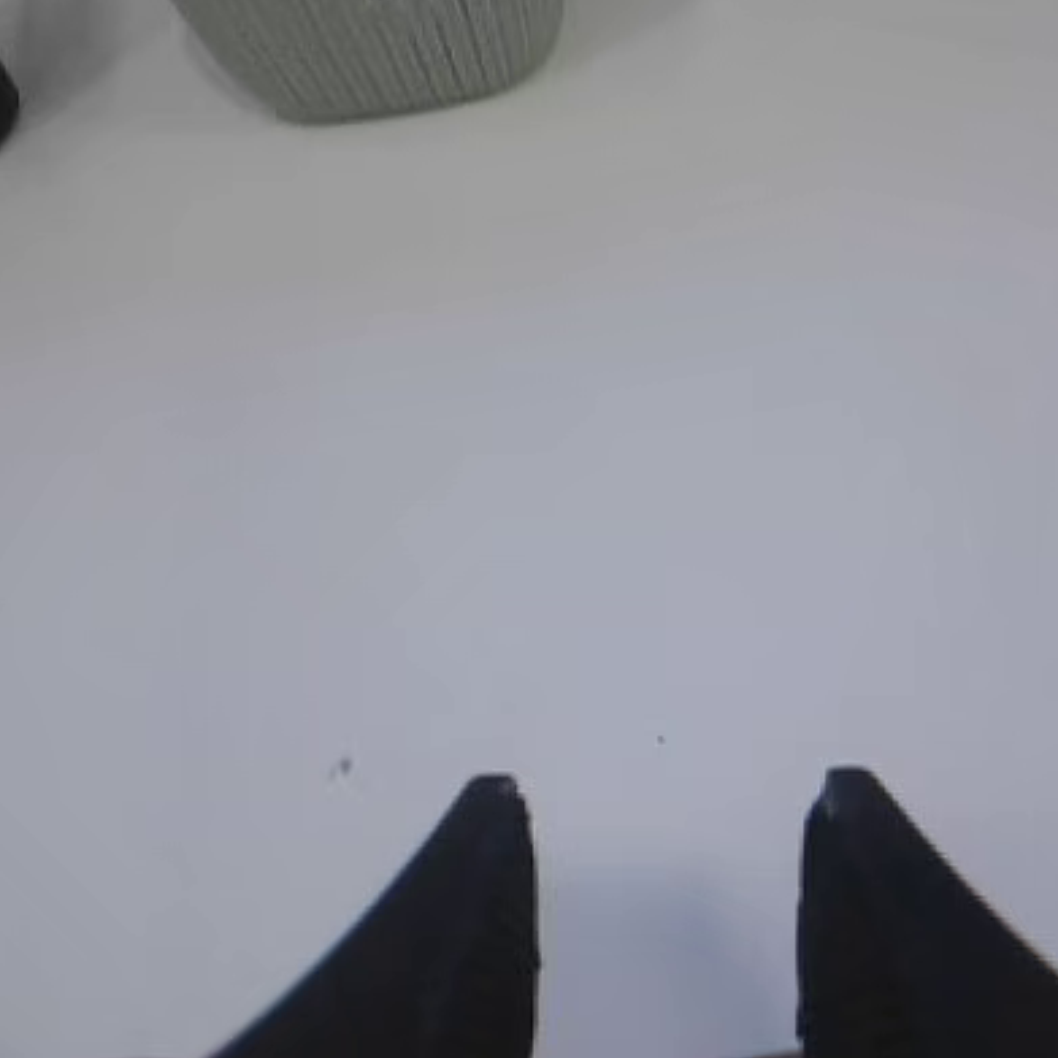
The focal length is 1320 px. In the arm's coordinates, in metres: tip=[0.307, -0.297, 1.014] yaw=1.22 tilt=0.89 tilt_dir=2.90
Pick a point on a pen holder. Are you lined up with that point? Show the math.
Pen holder: at (399, 28)
Where the gripper would land if lowered vertically: (767, 1045)
Offset right in the picture ≈ -0.115 m
Offset up in the picture ≈ 0.339 m
Picture right, in the arm's axes = (cos(yaw), sin(yaw)) = (cos(1.22), sin(1.22)) = (0.344, 0.939)
Picture up, in the arm's axes = (-sin(yaw), cos(yaw)) = (-0.939, 0.344)
Move = offset right * picture right + offset up * picture up = -0.115 * (0.344, 0.939) + 0.339 * (-0.939, 0.344) = (-0.358, 0.009) m
Goal = tip + move = (0.307, -0.297) + (-0.358, 0.009) = (-0.051, -0.288) m
Distance to move = sqrt((-0.358)^2 + 0.009^2) = 0.358 m
Lined up (within 0.02 m)? 0.358 >= 0.02, so no
